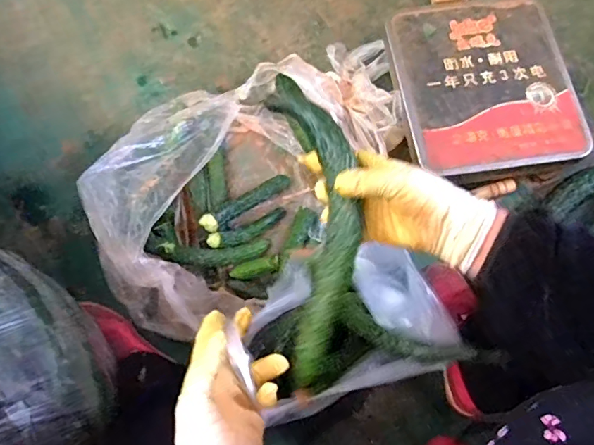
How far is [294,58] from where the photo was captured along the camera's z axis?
0.839 metres

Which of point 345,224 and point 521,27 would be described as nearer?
point 345,224

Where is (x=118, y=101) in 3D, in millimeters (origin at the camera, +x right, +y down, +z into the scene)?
(-350, -238, 925)

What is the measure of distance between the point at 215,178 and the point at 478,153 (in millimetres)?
454

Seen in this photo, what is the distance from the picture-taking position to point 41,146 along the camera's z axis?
895 mm

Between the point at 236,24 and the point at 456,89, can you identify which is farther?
the point at 236,24

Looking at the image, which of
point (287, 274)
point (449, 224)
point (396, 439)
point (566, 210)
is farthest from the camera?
point (566, 210)

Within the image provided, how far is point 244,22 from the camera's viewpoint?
0.963 metres

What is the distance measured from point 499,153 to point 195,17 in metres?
0.653

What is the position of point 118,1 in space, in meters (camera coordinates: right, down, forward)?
(-0.376, -0.464, 0.990)

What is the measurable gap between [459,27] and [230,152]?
0.473 metres

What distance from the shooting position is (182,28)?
955 mm

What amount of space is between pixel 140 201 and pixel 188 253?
125 millimetres

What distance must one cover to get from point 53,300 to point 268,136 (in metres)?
0.448

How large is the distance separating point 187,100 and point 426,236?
0.594 metres

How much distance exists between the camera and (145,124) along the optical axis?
0.795 m

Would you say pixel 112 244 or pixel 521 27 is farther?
pixel 521 27

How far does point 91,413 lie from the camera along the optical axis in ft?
1.744

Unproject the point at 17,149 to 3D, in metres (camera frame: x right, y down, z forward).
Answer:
(-0.526, -0.137, 0.892)

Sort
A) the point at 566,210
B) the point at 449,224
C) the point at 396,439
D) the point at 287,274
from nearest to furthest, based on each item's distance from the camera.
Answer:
the point at 449,224, the point at 287,274, the point at 396,439, the point at 566,210

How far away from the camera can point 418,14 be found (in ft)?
2.832

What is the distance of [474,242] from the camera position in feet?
1.319

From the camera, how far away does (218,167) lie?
0.849 metres
